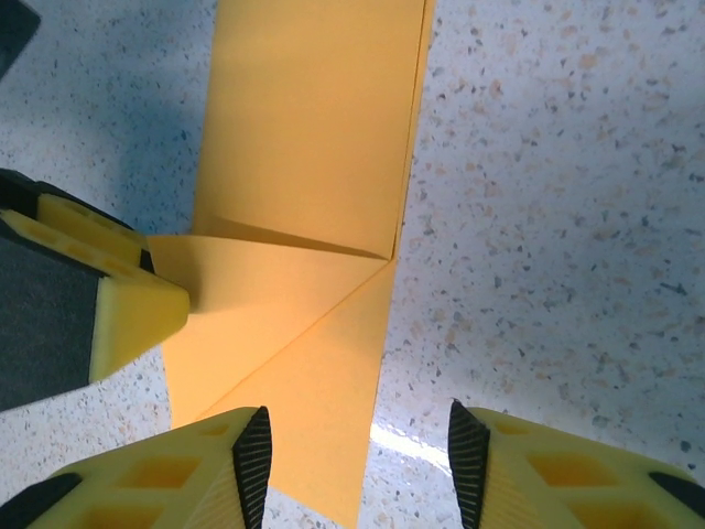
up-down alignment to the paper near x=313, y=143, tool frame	Up by 43 mm.
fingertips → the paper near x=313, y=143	106 mm.
